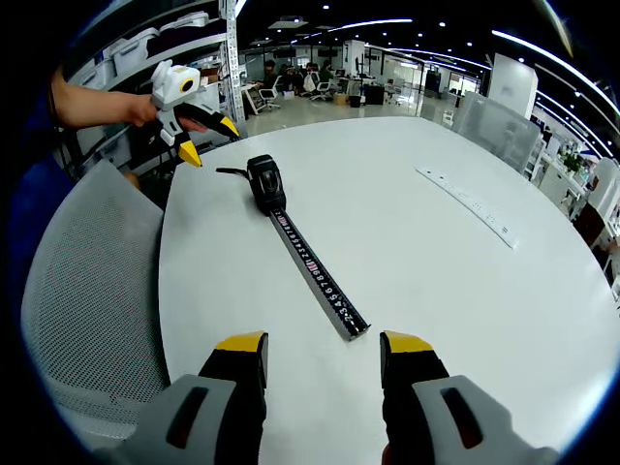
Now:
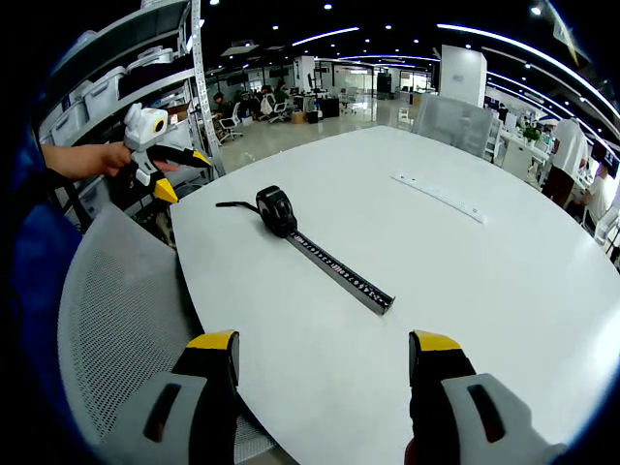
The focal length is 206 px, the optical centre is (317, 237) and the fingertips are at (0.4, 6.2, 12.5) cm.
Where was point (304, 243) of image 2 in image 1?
[286, 227]
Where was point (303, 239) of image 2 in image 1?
[287, 222]
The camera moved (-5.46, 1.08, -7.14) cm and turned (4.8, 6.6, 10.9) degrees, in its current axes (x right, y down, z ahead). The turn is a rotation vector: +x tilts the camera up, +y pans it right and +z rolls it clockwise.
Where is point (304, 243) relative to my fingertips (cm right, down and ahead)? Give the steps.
In image 1: (286, 227)
Lens distortion: small
Without the rotation = (286, 227) rotated by (-4.8, -6.6, -10.9) degrees = (262, 253)
Shift in x = 262 - 304 = -42 px
Pixels from centre = 262 - 317 = -55 px
Depth = (focal length * move right - pixels from centre * move ahead) / shift = (206 * (-5.46) - (-55) * (-7.14)) / (-42) = (-1124.76 - 392.7) / (-42) = -1517.46 / (-42) = 36.1 cm
Right of the camera = (x - centre x) * depth / focal length = (304 - 317) * 36.1 / 206 = -2.3 cm
Down from the camera = (y - centre y) * depth / focal length = (243 - 237) * 36.1 / 206 = 1.1 cm
From the fingertips = (right, down, depth) - fingertips = (-2.3, 1.1, 36.1) - (0.4, 6.2, 12.5) = (-2.7, -5.1, 23.6) cm
Between the fingers? no
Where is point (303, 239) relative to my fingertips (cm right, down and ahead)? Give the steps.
In image 1: (287, 222)
Lens distortion: small
Without the rotation = (287, 222) rotated by (-4.8, -6.6, -10.9) degrees = (262, 247)
Shift in x = 262 - 303 = -41 px
Pixels from centre = 262 - 317 = -55 px
Depth = (focal length * move right - pixels from centre * move ahead) / shift = (206 * (-5.46) - (-55) * (-7.14)) / (-41) = (-1124.76 - 392.7) / (-41) = -1517.46 / (-41) = 37.0 cm
Right of the camera = (x - centre x) * depth / focal length = (303 - 317) * 37.0 / 206 = -2.5 cm
Down from the camera = (y - centre y) * depth / focal length = (239 - 237) * 37.0 / 206 = 0.4 cm
From the fingertips = (right, down, depth) - fingertips = (-2.5, 0.4, 37.0) - (0.4, 6.2, 12.5) = (-2.9, -5.8, 24.5) cm
Between the fingers? no
